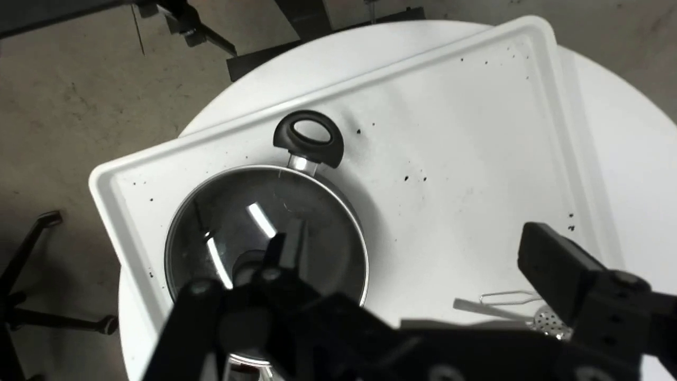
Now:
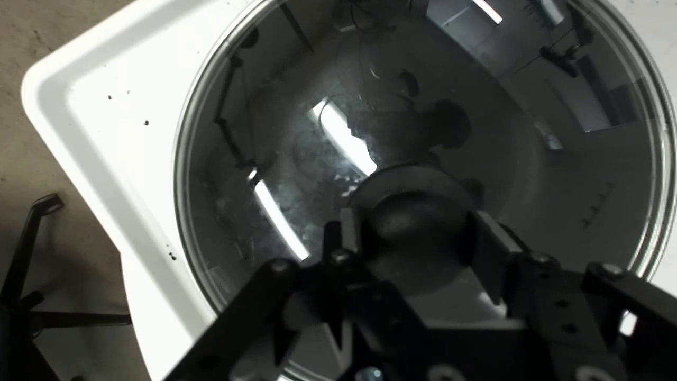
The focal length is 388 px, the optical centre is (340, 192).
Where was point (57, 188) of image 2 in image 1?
[60, 207]
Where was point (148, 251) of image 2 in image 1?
[138, 270]
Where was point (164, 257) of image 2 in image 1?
[146, 275]
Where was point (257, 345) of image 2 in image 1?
on the gripper
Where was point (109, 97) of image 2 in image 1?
[134, 183]
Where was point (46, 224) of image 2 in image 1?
[45, 235]
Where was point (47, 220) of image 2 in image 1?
[46, 232]
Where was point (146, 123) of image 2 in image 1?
[151, 199]
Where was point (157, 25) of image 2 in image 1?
[167, 154]
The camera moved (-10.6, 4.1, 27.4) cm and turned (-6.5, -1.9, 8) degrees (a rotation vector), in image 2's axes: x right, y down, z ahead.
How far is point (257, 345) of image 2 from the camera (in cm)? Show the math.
Match in image 1: it moves with the camera, so can't triangulate
Depth by eye ~ 8.8 cm
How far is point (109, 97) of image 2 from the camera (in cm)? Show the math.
Match in image 1: (134, 183)
Lens distortion: small
With the camera's turn undone = (134, 183) rotated by (6.5, 1.9, -8) degrees = (147, 167)
Parallax in y = 167 - 97 = 70 px
Pixels from centre = 167 - 192 = -25 px
Depth = (focal length * move down - pixels from centre * move ahead) / parallax = (388 * 4.1 - (-25) * 27.4) / 70 = (1590.8 - (-685)) / 70 = 2275.8 / 70 = 32.5 cm
